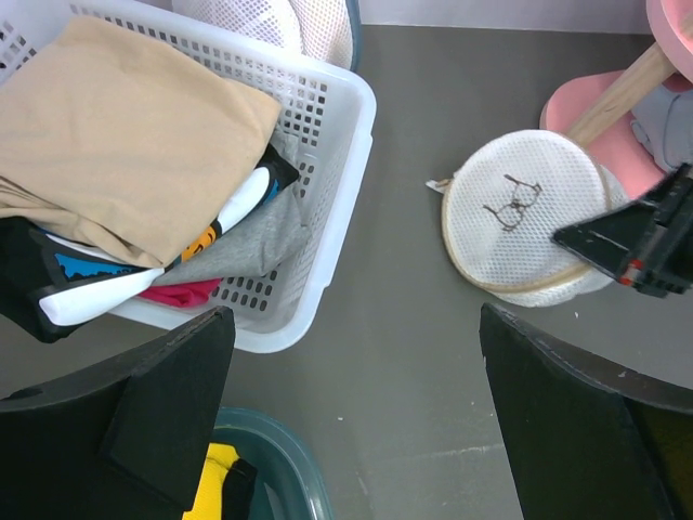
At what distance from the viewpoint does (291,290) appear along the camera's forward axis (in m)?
0.371

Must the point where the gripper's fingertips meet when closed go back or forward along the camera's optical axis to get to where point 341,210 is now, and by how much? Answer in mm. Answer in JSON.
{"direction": "forward", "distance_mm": 192}

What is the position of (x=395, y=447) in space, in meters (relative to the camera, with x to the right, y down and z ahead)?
(0.040, 0.173, 0.389)

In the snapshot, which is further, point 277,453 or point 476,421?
point 476,421

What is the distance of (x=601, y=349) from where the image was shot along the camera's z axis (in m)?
0.448

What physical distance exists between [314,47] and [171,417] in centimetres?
37.8

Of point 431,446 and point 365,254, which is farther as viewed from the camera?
point 365,254

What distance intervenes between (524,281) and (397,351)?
0.140 meters

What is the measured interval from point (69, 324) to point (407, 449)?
0.966 ft

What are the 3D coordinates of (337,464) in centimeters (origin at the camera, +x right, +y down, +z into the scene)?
(-1.3, 18.3, 37.8)

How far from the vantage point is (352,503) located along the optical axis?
36.9cm

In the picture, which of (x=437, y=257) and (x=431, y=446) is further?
(x=437, y=257)

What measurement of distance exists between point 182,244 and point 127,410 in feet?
0.770

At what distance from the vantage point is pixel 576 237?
0.372m

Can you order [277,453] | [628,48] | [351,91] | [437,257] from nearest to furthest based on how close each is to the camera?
[277,453]
[351,91]
[437,257]
[628,48]

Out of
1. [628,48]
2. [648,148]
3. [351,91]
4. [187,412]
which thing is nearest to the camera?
[187,412]

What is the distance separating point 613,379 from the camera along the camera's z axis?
0.081 m

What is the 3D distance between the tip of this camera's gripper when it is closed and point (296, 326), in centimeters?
16.6

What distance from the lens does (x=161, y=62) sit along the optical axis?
37.4 cm

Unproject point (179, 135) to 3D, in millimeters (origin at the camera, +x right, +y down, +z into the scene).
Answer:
(-144, -104, 351)

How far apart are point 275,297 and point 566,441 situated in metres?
0.342

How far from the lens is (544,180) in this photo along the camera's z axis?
407 mm

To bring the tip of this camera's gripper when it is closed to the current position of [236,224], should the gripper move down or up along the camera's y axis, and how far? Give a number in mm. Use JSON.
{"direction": "up", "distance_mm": 51}

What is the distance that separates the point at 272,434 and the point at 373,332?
14.9 centimetres

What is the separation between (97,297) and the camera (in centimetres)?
27.7

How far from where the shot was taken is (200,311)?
1.111ft

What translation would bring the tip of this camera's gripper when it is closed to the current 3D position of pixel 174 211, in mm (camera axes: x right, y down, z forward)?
(-132, -55, 163)
